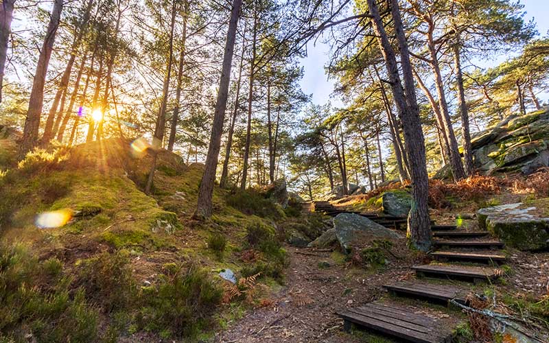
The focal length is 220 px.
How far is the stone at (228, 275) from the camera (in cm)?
406.6
